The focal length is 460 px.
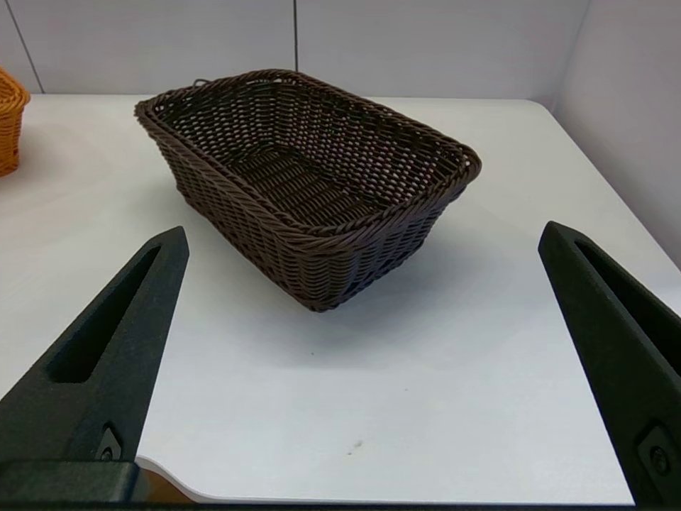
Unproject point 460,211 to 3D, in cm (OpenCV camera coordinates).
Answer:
(13.5, -5.0, 52.6)

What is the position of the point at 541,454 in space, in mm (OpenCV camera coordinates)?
(130, 129, 300)

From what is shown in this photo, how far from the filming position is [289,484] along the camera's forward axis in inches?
10.96

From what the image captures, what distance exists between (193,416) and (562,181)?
1.685 feet

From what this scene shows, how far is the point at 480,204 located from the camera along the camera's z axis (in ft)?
1.76

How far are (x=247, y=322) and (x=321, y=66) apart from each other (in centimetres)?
50.9

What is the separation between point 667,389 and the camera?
78 millimetres

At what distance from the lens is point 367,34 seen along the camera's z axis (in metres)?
0.71

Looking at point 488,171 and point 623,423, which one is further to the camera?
point 488,171

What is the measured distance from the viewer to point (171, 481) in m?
0.28

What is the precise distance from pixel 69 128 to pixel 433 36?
0.58 m

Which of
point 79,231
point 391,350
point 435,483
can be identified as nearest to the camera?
point 435,483

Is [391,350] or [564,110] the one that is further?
[564,110]

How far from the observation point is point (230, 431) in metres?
0.30

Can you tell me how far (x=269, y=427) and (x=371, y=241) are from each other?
147 millimetres

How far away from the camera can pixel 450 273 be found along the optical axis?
0.44m

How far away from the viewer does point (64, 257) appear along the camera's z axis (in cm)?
44.1

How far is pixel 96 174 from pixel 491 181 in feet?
1.65

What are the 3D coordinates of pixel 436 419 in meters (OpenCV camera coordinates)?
(0.066, 0.113, 0.318)

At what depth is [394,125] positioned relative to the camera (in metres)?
0.47

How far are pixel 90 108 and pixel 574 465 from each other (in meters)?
0.82

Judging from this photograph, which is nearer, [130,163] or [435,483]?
[435,483]

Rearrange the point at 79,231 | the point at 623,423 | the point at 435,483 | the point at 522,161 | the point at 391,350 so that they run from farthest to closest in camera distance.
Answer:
the point at 522,161 → the point at 79,231 → the point at 391,350 → the point at 435,483 → the point at 623,423
